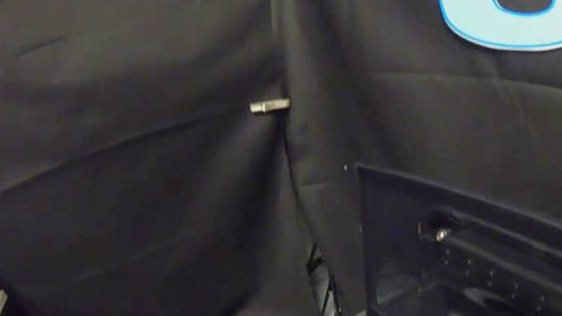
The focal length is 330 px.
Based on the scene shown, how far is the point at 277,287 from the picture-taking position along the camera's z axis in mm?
1096

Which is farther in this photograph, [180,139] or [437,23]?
[180,139]

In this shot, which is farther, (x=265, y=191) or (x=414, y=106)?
(x=265, y=191)

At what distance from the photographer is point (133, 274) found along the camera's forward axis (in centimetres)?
89.6

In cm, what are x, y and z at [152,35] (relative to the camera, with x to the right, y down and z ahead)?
(-37.3, -39.4, 78.5)

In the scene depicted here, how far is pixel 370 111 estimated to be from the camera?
73.6cm

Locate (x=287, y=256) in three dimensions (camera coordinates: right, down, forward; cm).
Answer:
(1.4, 37.2, 105.7)

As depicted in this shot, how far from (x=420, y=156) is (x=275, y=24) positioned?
0.602 m

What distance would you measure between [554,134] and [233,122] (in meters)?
0.766

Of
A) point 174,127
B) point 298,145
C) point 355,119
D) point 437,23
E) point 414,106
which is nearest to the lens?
point 437,23

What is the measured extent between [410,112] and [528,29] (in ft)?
1.031

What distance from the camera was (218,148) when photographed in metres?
0.919

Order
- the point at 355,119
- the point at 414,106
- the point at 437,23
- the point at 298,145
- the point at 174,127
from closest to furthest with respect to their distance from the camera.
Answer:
1. the point at 437,23
2. the point at 414,106
3. the point at 355,119
4. the point at 174,127
5. the point at 298,145

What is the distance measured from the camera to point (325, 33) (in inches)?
31.24

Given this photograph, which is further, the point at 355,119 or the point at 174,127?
the point at 174,127

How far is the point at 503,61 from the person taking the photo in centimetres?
44.3

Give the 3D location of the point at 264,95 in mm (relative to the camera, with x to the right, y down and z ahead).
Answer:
(-55, -204, 930)

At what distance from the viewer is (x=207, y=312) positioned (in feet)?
3.431

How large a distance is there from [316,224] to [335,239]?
79 mm

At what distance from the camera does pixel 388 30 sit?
63.1cm

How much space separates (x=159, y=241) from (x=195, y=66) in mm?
561

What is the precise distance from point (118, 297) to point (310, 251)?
0.685 meters

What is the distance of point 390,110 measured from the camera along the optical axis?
26.87 inches
